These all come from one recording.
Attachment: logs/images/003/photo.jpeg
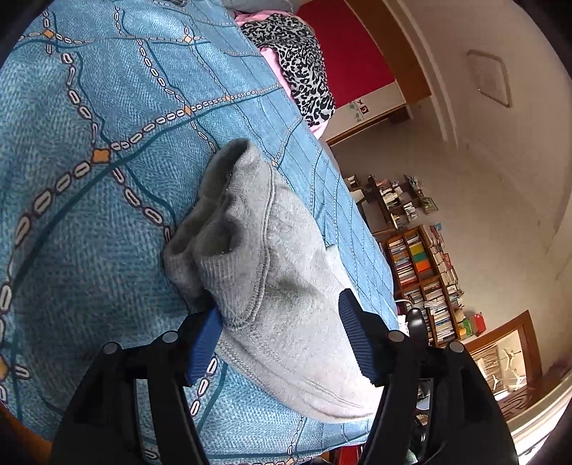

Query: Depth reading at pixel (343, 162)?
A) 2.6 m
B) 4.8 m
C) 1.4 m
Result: B) 4.8 m
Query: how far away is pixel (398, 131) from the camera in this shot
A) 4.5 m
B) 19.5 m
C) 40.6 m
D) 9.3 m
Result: A) 4.5 m
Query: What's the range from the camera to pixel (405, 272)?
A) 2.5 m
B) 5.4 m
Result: A) 2.5 m
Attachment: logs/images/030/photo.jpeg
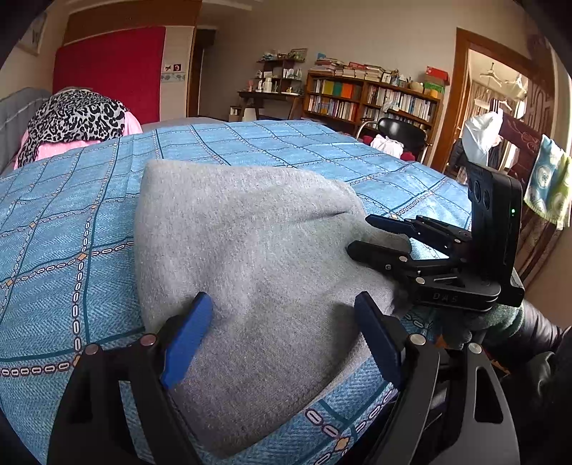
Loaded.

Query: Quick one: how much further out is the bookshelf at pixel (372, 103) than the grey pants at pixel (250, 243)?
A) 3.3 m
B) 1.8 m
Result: B) 1.8 m
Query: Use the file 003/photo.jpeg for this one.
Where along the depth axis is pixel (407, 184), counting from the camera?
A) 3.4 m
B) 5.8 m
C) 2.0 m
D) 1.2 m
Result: A) 3.4 m
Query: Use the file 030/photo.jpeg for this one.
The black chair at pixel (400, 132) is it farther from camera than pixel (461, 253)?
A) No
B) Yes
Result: B) Yes
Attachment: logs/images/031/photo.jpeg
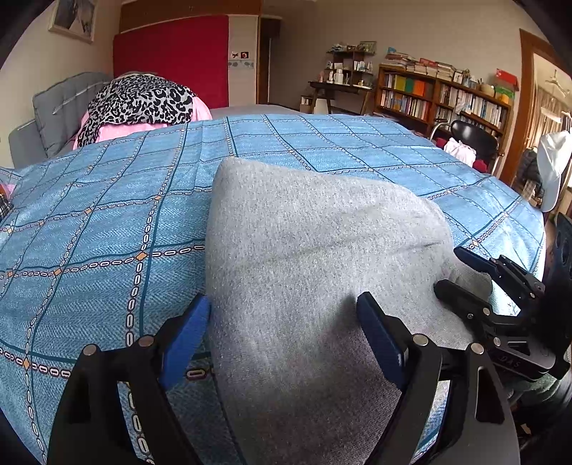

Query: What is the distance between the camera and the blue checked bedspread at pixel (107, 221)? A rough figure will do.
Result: 0.2 m
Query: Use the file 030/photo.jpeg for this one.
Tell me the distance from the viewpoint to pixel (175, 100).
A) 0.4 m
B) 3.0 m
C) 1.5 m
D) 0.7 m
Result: B) 3.0 m
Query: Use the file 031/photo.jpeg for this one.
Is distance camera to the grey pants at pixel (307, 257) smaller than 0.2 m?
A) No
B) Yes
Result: B) Yes
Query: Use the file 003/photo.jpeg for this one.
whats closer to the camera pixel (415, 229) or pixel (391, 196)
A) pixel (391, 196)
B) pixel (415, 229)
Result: B) pixel (415, 229)
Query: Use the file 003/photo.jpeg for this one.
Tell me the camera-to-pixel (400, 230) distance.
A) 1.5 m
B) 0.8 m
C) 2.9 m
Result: C) 2.9 m
